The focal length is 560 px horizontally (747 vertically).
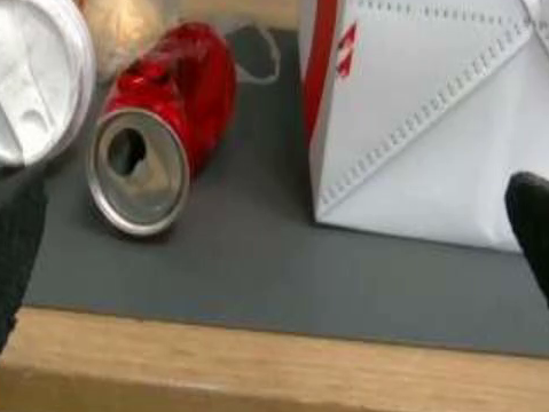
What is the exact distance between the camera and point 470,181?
308 mm

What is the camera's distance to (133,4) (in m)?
0.443

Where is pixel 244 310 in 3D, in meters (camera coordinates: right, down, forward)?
(-0.014, 0.036, 0.261)

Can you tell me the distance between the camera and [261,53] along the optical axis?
539 millimetres

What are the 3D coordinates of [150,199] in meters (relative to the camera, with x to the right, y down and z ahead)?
(-0.064, -0.003, 0.287)

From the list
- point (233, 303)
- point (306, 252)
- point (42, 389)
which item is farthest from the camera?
point (306, 252)

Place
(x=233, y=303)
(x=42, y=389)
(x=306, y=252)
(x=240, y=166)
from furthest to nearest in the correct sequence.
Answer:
(x=240, y=166), (x=306, y=252), (x=233, y=303), (x=42, y=389)

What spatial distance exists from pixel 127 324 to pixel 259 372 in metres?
0.061

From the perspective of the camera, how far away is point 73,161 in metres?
0.344

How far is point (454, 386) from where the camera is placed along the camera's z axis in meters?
0.241

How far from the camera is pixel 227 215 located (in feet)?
1.040

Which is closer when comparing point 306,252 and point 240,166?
point 306,252

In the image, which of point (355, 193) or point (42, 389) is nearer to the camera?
point (42, 389)

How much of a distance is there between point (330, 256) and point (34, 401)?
0.152 metres

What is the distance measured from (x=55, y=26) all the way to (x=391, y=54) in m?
0.183

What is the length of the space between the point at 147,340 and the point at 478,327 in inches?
5.96

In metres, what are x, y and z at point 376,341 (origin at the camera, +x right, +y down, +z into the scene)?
(0.044, 0.045, 0.256)

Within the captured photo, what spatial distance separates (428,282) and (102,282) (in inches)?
6.34

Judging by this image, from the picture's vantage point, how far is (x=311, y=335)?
0.831 ft

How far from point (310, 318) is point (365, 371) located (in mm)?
32

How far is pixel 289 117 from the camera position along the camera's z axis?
16.88 inches

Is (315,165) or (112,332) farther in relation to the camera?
(315,165)

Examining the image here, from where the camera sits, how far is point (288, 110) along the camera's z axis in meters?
0.440
